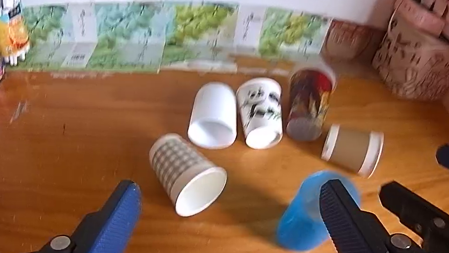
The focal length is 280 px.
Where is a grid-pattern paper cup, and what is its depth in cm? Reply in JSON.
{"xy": [185, 171], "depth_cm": 30.1}
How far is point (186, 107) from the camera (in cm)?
46.5
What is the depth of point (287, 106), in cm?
49.6
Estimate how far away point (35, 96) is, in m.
0.435
